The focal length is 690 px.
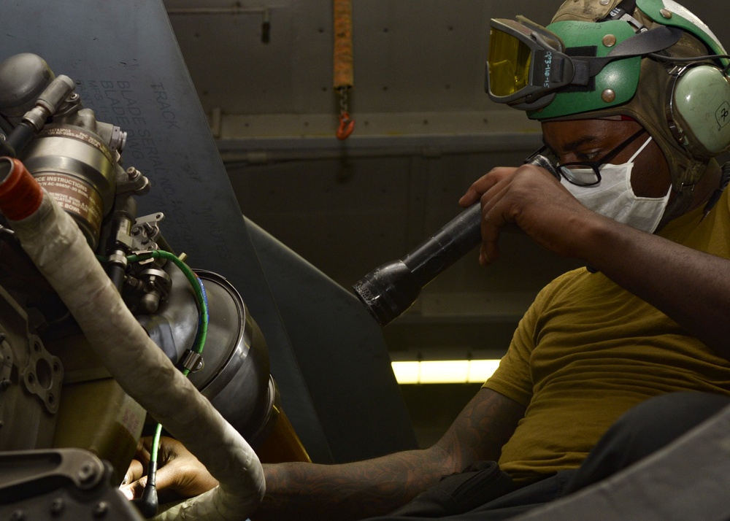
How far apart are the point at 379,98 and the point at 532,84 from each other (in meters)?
1.58

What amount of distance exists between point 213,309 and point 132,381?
506mm

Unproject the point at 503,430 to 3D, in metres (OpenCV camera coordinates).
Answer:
(0.27, 0.34, 1.38)

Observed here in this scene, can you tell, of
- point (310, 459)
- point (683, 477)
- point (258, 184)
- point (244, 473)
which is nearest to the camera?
point (683, 477)

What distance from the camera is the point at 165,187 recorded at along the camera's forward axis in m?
1.35

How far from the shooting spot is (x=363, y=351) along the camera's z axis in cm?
179

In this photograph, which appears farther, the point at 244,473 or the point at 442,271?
the point at 442,271

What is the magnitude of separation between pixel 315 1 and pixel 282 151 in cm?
58

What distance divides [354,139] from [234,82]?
1.66 feet

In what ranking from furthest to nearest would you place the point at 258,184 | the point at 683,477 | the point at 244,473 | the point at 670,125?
the point at 258,184, the point at 670,125, the point at 244,473, the point at 683,477

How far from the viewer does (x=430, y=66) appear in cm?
265

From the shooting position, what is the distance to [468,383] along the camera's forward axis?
3770mm

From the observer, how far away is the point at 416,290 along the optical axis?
1184 millimetres

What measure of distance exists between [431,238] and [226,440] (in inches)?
23.5

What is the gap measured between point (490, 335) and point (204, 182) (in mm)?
2358

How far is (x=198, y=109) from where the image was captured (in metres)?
1.33

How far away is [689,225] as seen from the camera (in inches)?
48.3

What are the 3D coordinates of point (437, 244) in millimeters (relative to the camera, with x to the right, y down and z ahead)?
(125, -28, 1190)

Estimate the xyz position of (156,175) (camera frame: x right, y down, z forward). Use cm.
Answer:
(-40, -16, 134)

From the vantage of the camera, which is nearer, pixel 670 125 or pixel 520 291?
pixel 670 125

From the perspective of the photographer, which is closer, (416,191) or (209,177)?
(209,177)

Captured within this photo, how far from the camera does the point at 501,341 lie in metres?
3.50

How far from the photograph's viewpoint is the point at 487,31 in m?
2.55
